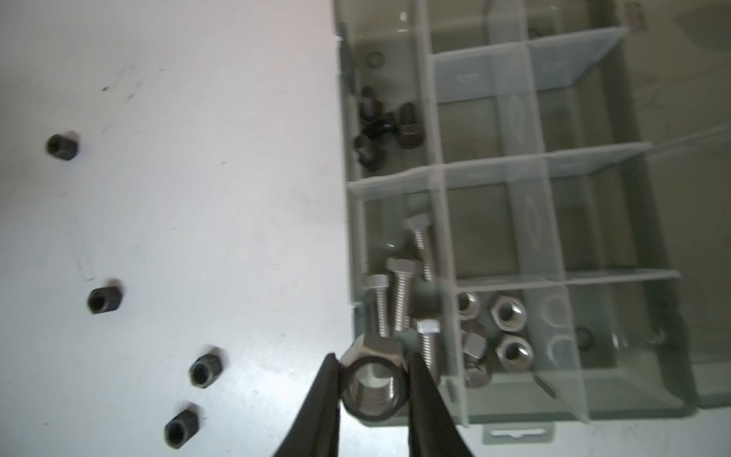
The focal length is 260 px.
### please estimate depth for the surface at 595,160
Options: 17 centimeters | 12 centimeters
17 centimeters

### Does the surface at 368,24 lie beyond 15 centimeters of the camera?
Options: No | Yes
Yes

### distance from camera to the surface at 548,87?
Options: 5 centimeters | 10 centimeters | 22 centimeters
22 centimeters

